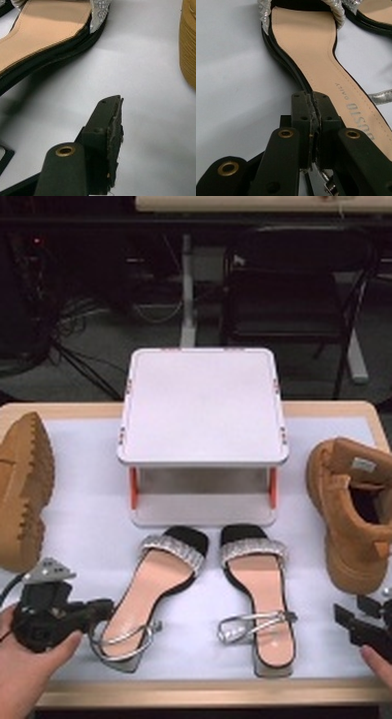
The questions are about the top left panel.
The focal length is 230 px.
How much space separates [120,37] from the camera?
0.591ft

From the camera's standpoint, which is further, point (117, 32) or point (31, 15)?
point (31, 15)

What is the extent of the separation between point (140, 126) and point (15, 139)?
0.272 ft

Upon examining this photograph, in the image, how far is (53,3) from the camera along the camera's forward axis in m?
0.211

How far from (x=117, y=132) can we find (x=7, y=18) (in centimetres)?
21.5

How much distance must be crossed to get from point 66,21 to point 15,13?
0.092 metres

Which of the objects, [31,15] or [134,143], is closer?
[134,143]

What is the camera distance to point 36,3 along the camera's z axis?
8.63 inches

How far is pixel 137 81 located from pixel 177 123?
4.1 centimetres

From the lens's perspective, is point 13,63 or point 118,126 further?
point 13,63

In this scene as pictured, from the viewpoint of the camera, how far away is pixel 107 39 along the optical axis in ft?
0.603

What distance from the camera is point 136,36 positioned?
0.574 ft

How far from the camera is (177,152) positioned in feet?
0.378

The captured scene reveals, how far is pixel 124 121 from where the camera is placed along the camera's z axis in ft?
0.450

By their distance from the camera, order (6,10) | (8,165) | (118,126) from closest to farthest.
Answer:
(118,126)
(8,165)
(6,10)

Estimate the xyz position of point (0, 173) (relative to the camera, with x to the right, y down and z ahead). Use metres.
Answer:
(-0.056, 0.045, 0.147)

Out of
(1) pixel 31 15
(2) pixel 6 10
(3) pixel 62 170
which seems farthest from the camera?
(2) pixel 6 10

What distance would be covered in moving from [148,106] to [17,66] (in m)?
0.082

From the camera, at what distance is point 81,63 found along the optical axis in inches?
7.02

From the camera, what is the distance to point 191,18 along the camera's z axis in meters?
0.107

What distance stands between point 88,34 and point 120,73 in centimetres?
4.4

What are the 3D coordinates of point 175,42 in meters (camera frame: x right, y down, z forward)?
(0.057, -0.041, 0.158)

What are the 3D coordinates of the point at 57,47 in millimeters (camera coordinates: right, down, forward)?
(-27, -35, 163)
